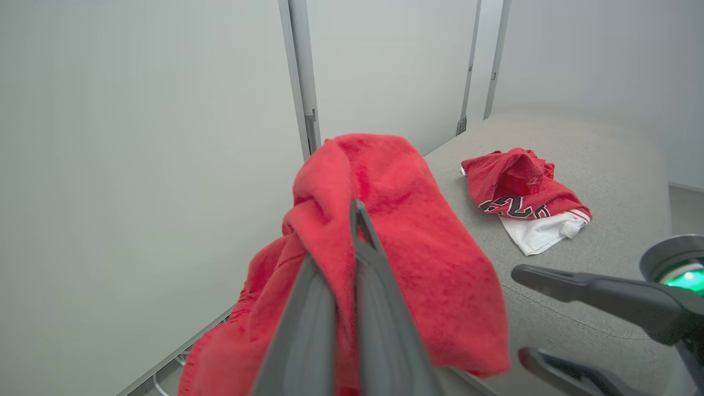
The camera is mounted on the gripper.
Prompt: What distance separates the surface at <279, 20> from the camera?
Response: 576 mm.

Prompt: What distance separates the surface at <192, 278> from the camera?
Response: 592 mm.

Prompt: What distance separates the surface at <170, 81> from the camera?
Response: 456 mm.

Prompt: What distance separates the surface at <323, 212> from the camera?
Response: 92 mm.

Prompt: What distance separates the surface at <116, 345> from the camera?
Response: 504 mm.

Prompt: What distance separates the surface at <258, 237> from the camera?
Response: 703 mm.

